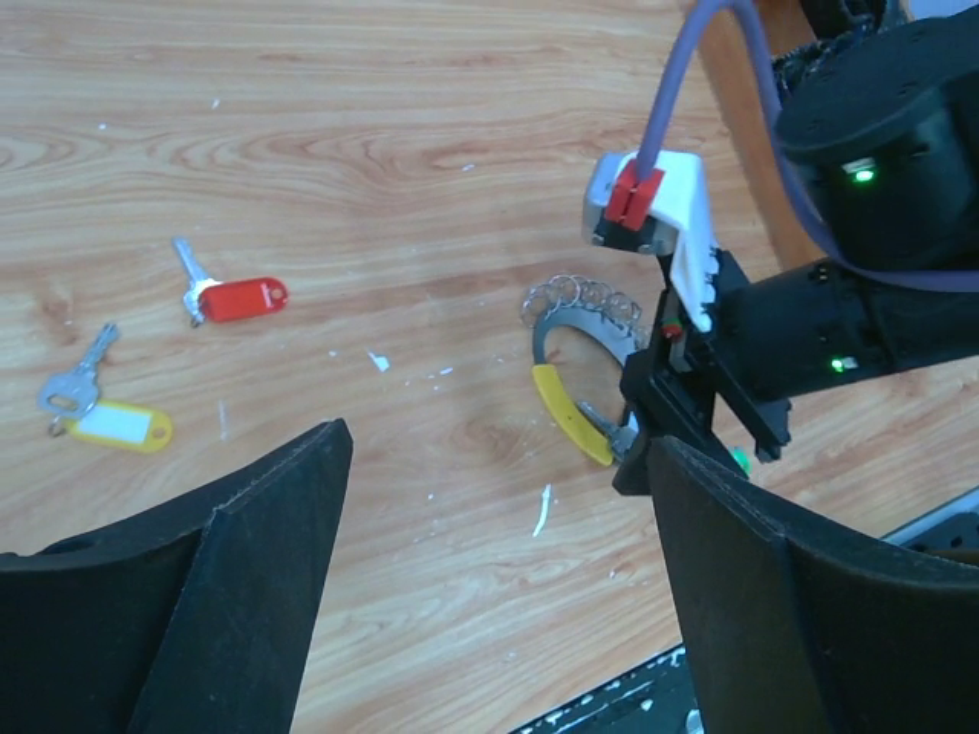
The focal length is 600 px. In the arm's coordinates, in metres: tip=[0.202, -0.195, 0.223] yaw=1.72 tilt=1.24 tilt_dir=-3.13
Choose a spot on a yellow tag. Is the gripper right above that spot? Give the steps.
Yellow tag: at (559, 404)
Going straight down, the gripper lands at: (360, 520)
Gap right in the image ≈ 0.121 m
Gap up in the image ≈ 0.083 m
Image right, in the arm's axes = (cos(yaw), sin(yaw)) = (cos(1.72), sin(1.72)) = (-0.149, 0.989)
Image up, in the arm's axes = (-sin(yaw), cos(yaw)) = (-0.989, -0.149)
Move = gap right × image right + gap up × image up = 0.121 × (-0.149, 0.989) + 0.083 × (-0.989, -0.149) = (-0.100, 0.107) m
Goal = tip + move = (0.202, -0.195) + (-0.100, 0.107) = (0.102, -0.088) m
Distance to move = √((-0.100)² + 0.107²) = 0.146 m
Lined up (within 0.02 m)? 0.146 ≥ 0.02, so no
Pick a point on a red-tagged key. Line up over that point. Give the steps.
Red-tagged key: at (242, 298)
Going straight down, the gripper lands at: (360, 520)
Gap right in the image ≈ -0.081 m
Gap up in the image ≈ 0.118 m
Image right, in the arm's axes = (cos(yaw), sin(yaw)) = (cos(1.72), sin(1.72)) = (-0.149, 0.989)
Image up, in the arm's axes = (-sin(yaw), cos(yaw)) = (-0.989, -0.149)
Move = gap right × image right + gap up × image up = -0.081 × (-0.149, 0.989) + 0.118 × (-0.989, -0.149) = (-0.105, -0.098) m
Goal = tip + move = (0.202, -0.195) + (-0.105, -0.098) = (0.097, -0.293) m
Distance to move = √((-0.105)² + (-0.098)²) = 0.144 m
Lined up before the move (within 0.02 m)? 0.144 ≥ 0.02, so no
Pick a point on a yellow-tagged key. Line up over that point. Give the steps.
Yellow-tagged key: at (141, 428)
Going straight down, the gripper lands at: (360, 520)
Gap right in the image ≈ -0.118 m
Gap up in the image ≈ 0.039 m
Image right, in the arm's axes = (cos(yaw), sin(yaw)) = (cos(1.72), sin(1.72)) = (-0.149, 0.989)
Image up, in the arm's axes = (-sin(yaw), cos(yaw)) = (-0.989, -0.149)
Move = gap right × image right + gap up × image up = -0.118 × (-0.149, 0.989) + 0.039 × (-0.989, -0.149) = (-0.021, -0.123) m
Goal = tip + move = (0.202, -0.195) + (-0.021, -0.123) = (0.181, -0.318) m
Distance to move = √((-0.021)² + (-0.123)²) = 0.125 m
Lined up before the move (within 0.02 m)? 0.125 ≥ 0.02, so no
